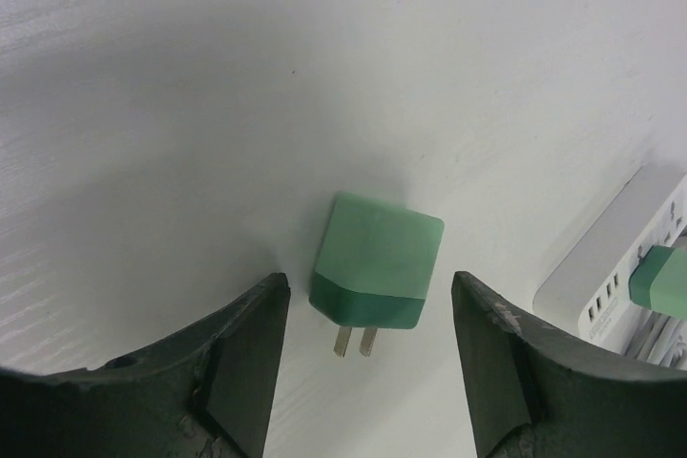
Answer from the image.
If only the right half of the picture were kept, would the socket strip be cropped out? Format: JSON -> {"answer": "no"}
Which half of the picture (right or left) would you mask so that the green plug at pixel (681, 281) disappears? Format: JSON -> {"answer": "right"}
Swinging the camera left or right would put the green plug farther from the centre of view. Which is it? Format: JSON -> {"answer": "left"}
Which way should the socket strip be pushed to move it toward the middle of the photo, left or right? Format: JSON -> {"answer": "left"}
